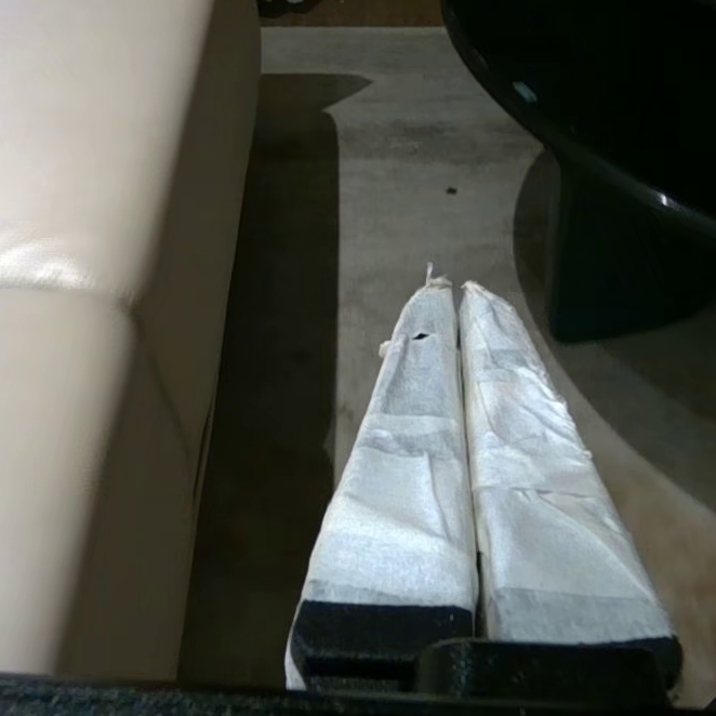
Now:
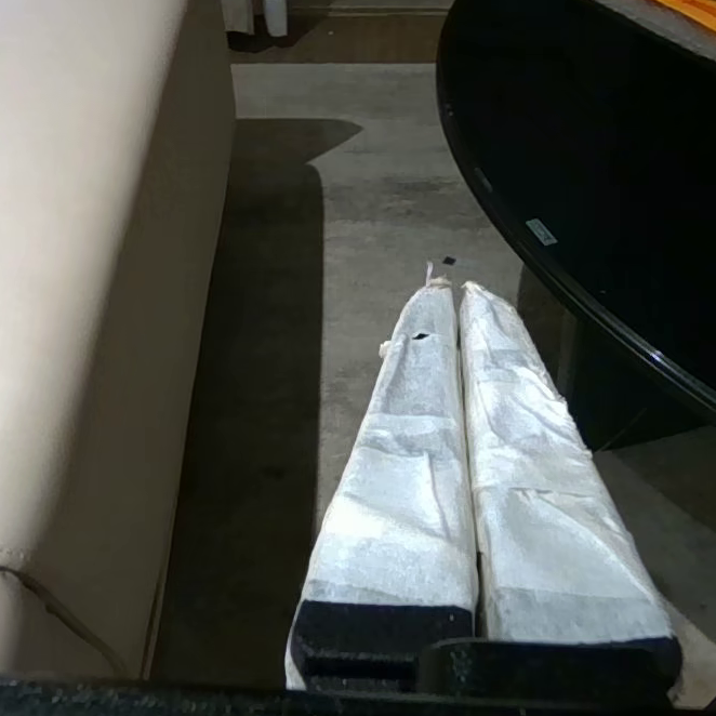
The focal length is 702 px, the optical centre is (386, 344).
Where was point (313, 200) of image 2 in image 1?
[328, 141]
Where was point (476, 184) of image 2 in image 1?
[474, 63]
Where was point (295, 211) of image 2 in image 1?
[313, 150]
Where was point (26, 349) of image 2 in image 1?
[126, 166]
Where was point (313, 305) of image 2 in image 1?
[330, 226]
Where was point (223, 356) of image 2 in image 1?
[251, 267]
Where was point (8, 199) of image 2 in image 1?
[100, 69]
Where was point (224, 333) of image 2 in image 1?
[251, 249]
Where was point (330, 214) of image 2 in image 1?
[344, 153]
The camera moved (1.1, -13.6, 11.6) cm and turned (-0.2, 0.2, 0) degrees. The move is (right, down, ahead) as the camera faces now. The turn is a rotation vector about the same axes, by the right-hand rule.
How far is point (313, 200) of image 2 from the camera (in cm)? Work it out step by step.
In image 1: (328, 141)
Lens distortion: small
Corrected for the turn = (328, 141) rotated by (0.2, -0.2, 0) degrees = (325, 138)
Shift in y = 138 − 200 = -62 px
Pixels from centre = 138 − 344 = -206 px
Depth = (focal length × move down − pixels from centre × move ahead) / shift = (702 × (-13.6) − (-206) × 11.6) / (-62) = (-9547.2 − (-2389.6)) / (-62) = -7157.6 / (-62) = 115.4 cm
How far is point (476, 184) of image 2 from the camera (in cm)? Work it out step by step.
In image 1: (474, 63)
Lens distortion: small
Corrected for the turn = (474, 63) rotated by (0.2, -0.2, 0) degrees = (472, 60)
Shift in y = 60 − 184 = -124 px
Pixels from centre = 60 − 344 = -284 px
Depth = (focal length × move down − pixels from centre × move ahead) / shift = (702 × (-13.6) − (-284) × 11.6) / (-124) = (-9547.2 − (-3294.4)) / (-124) = -6252.8 / (-124) = 50.4 cm
